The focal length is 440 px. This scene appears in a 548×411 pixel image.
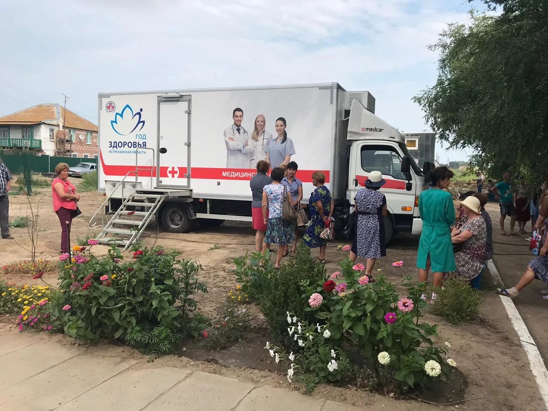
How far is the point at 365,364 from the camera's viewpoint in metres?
3.79

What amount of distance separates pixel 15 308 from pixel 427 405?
441 centimetres

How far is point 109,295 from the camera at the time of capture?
3891mm

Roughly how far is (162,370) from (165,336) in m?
0.36

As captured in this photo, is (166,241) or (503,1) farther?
(166,241)

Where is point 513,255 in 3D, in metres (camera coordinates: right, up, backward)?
(5.09, -1.07, -9.38)

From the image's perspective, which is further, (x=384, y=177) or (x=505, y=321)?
(x=384, y=177)

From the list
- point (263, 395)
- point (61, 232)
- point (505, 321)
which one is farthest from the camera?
point (61, 232)

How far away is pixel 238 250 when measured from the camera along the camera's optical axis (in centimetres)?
938

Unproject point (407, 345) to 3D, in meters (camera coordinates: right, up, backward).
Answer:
(0.97, -1.02, -3.22)

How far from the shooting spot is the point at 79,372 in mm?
3621

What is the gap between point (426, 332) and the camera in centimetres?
336

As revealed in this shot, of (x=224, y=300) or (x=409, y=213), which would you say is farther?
(x=409, y=213)

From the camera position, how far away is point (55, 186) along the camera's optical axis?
7473 millimetres

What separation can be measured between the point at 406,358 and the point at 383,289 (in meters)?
0.53

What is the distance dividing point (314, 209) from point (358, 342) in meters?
4.02

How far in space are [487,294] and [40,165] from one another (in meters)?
39.3

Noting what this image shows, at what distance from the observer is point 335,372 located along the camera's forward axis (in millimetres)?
3396

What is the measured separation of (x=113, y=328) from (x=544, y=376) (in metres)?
3.79

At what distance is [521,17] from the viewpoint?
6.43m

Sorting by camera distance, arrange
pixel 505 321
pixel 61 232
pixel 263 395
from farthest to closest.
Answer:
pixel 61 232, pixel 505 321, pixel 263 395

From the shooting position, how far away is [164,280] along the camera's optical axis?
4.15m

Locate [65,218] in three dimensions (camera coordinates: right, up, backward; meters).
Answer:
(-3.64, -0.23, -7.71)
